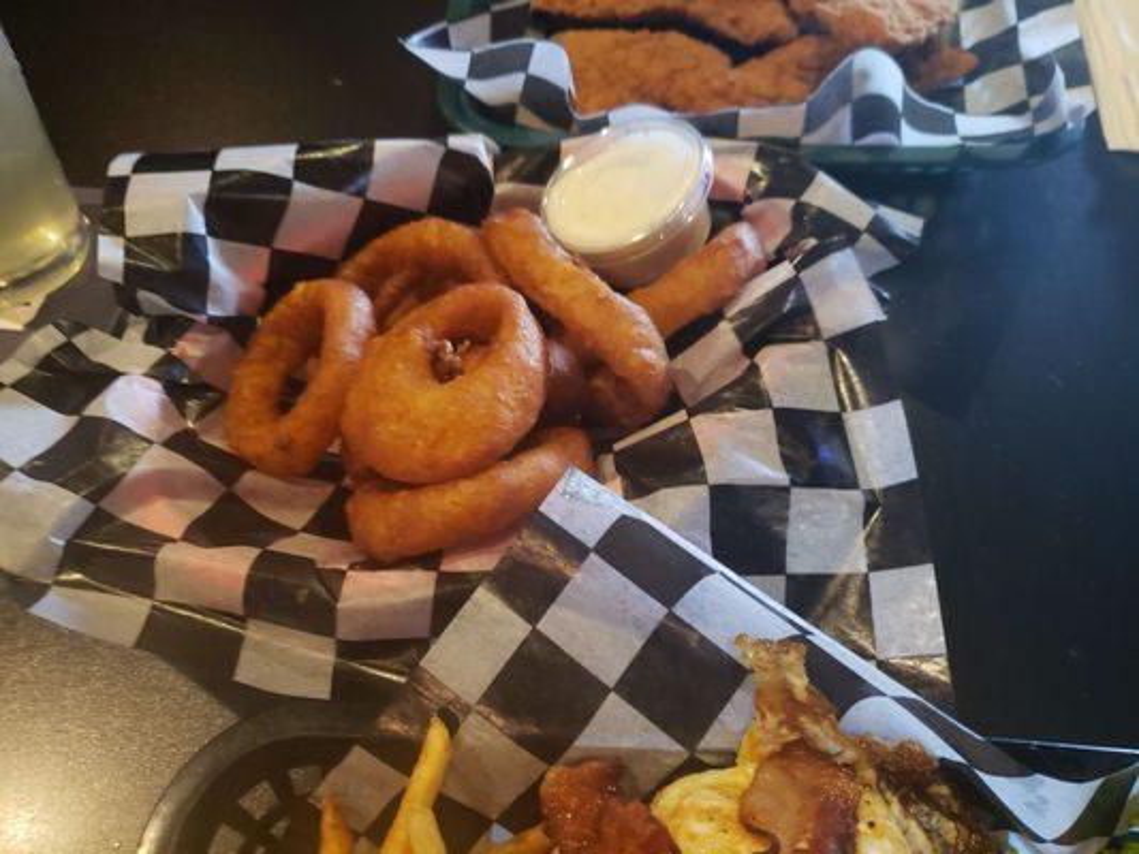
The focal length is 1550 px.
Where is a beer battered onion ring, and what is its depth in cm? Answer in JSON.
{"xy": [464, 500], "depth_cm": 50.8}
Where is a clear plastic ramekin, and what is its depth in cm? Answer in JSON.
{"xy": [633, 199], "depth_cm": 60.7}
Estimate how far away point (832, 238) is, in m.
0.573
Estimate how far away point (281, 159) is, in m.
0.591
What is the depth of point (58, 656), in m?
0.528
